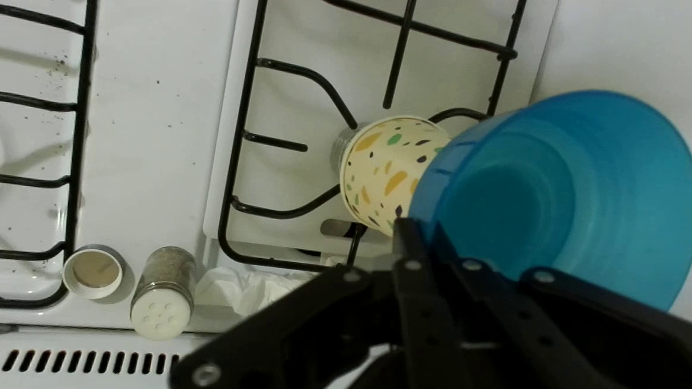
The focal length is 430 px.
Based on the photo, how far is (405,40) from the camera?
37.4 centimetres

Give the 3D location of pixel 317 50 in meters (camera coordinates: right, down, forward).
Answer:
(-0.024, -0.122, 0.371)

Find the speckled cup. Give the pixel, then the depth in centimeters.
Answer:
[389, 166], 24.8 centimeters

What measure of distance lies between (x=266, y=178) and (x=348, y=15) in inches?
6.12

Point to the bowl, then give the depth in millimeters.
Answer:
(624, 177), 195 millimeters

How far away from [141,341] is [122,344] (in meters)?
0.014

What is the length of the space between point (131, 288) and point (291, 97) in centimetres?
21.8

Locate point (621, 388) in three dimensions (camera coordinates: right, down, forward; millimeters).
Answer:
(47, 34, 76)

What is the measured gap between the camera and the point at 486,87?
409 millimetres

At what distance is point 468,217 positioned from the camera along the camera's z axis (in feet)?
0.686

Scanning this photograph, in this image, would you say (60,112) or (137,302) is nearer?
(137,302)

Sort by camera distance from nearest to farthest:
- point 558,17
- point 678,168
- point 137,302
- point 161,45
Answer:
point 678,168
point 137,302
point 161,45
point 558,17

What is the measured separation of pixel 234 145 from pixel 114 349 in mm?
200

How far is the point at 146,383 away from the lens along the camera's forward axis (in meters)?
0.343

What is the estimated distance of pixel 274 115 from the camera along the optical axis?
0.367m

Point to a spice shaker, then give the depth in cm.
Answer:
[160,307], 29.9 cm

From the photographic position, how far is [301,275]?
411mm

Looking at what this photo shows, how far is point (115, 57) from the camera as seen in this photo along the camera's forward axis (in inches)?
13.27

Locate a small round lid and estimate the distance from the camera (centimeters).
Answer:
(95, 274), 36.2 centimeters

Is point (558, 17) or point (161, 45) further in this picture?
point (558, 17)

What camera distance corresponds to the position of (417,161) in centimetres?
23.2
